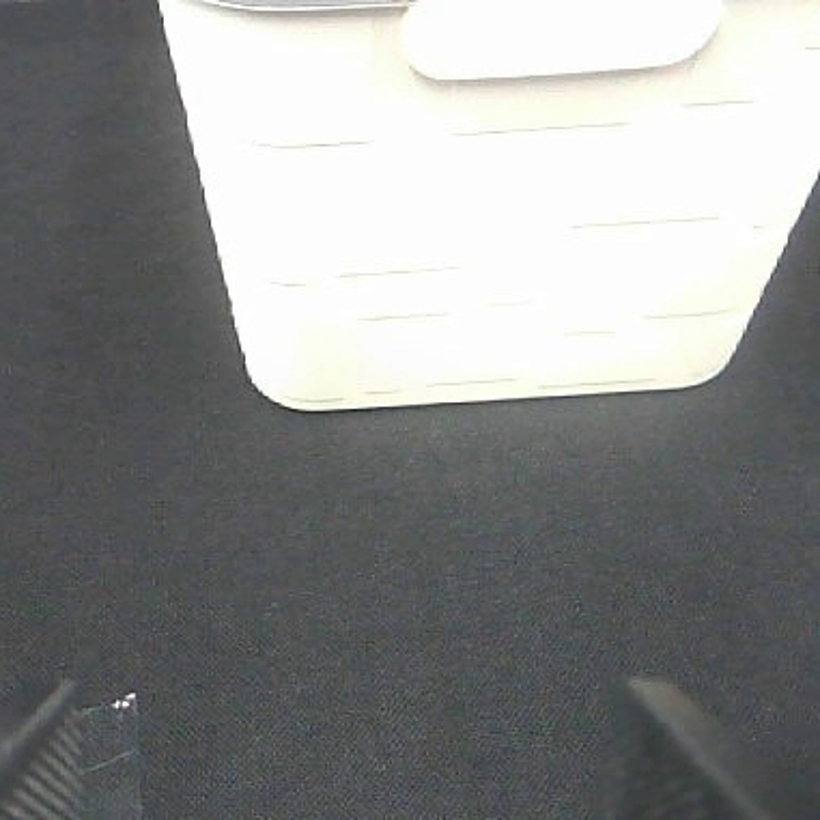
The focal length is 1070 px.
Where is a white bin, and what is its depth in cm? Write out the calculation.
Location: (513, 216)
Edges: (207, 205), (803, 205)
Size in the image = 803 − 207 = 596 px
True size ≈ 20.8 cm
Depth = focal length × true size ÷ size in the image = 1070 × 20.8 ÷ 596 = 37.3 cm
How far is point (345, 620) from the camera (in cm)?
39.6
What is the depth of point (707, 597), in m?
0.399
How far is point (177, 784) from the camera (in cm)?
35.9
